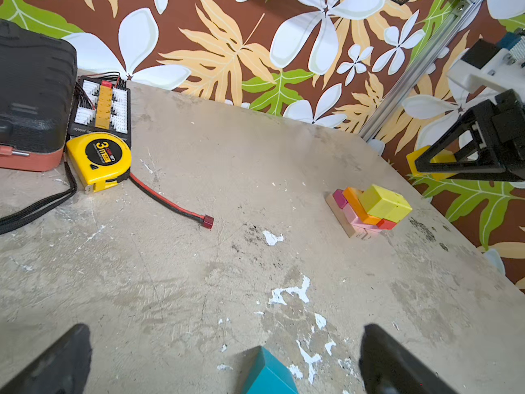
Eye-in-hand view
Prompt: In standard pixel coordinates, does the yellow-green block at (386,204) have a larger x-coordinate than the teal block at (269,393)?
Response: Yes.

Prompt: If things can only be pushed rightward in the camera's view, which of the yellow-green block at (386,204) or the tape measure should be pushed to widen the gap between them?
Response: The yellow-green block.

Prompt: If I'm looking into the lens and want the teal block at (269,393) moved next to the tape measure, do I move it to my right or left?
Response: Right.

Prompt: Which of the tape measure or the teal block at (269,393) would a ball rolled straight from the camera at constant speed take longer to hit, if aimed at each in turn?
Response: The tape measure.

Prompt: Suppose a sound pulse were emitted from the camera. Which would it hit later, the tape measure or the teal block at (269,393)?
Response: The tape measure.

